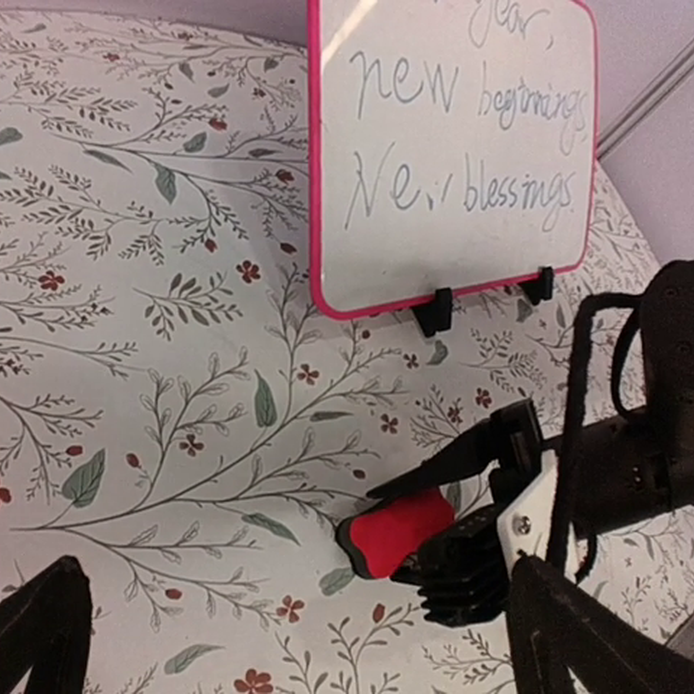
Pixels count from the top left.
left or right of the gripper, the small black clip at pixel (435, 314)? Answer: right
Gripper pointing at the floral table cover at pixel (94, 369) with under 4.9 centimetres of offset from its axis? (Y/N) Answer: N
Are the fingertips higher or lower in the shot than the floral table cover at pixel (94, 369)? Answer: lower
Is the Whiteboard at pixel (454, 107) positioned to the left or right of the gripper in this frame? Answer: right
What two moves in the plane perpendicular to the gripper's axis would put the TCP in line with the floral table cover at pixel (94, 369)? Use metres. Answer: 0.11 metres left, 0.04 metres down
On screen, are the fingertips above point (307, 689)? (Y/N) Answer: Y
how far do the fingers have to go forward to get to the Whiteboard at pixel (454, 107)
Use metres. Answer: 0.28 metres
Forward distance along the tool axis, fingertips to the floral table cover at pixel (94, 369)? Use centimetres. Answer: 16 centimetres
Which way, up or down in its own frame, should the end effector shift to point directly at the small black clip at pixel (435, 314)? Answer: down
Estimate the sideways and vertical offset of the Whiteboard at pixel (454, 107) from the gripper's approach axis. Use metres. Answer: 0.11 metres right, 0.10 metres up
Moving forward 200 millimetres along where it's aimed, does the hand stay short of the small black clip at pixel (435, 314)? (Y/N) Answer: Y
